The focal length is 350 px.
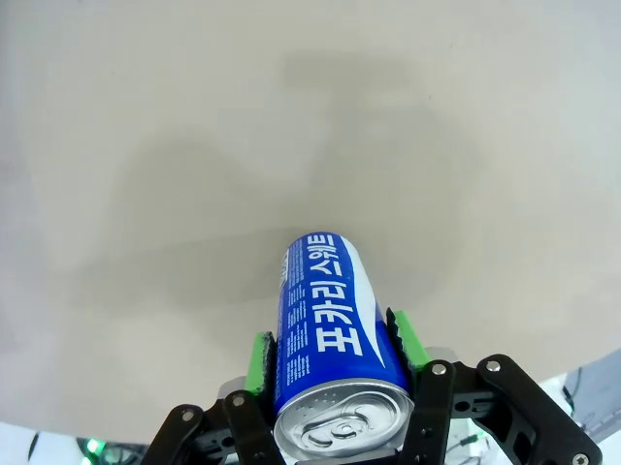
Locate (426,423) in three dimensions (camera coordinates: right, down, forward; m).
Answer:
(0.033, 0.050, 0.083)

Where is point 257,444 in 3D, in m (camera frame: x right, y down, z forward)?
(-0.013, 0.056, 0.085)

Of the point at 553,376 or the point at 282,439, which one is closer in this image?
the point at 282,439

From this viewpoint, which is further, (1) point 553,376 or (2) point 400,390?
(1) point 553,376

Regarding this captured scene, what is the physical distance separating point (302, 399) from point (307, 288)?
52mm

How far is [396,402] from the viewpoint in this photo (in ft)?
0.321

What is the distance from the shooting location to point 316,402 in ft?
0.316

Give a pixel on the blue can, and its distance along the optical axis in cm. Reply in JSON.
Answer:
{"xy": [325, 309], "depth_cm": 12.6}

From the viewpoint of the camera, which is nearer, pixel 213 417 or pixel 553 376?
pixel 213 417

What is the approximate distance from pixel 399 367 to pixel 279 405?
0.041 metres

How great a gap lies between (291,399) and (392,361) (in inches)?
1.42

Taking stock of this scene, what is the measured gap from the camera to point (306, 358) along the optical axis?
107 millimetres

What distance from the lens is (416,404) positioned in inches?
3.52

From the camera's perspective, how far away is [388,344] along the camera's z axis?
0.120m

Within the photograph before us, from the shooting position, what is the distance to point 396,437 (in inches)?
3.98

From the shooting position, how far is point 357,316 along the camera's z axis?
0.410 ft

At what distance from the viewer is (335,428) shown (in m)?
0.099

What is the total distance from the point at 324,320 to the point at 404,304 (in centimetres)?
13.3
